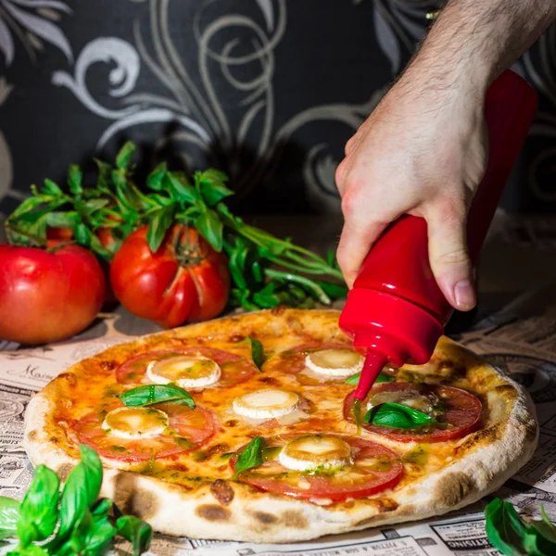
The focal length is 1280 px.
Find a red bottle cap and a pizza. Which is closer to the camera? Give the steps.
Red bottle cap: at (390, 326), depth ≈ 67.7 cm
Pizza: at (280, 431), depth ≈ 74.8 cm
Depths: 67.7 < 74.8
Closer to the camera: red bottle cap
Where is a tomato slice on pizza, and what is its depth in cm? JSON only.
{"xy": [323, 467], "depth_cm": 68.5}
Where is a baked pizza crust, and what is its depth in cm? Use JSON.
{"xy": [295, 513], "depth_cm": 64.8}
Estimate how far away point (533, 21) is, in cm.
69.2
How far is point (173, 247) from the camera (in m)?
0.987
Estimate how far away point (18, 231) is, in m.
0.970
